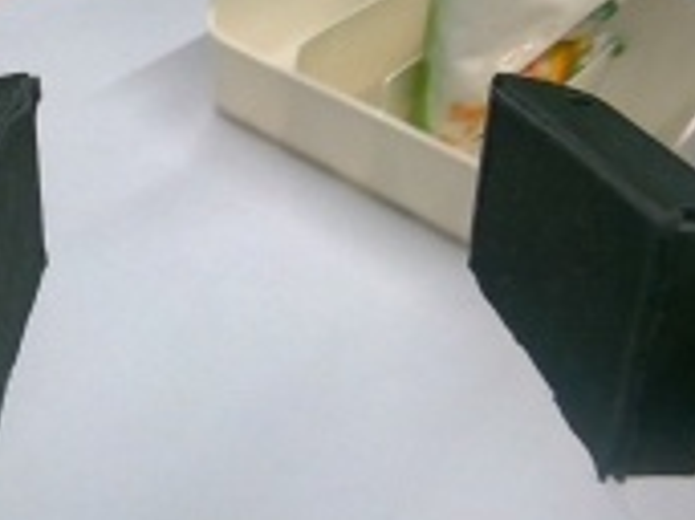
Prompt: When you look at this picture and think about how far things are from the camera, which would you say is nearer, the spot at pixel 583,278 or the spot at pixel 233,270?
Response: The spot at pixel 583,278

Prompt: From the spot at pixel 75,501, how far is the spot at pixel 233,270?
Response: 12.7 centimetres

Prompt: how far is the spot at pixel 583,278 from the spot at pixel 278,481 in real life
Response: 23.3 centimetres

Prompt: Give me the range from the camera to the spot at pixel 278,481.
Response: 30.9 centimetres

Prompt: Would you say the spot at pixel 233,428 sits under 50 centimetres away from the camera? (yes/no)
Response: Yes

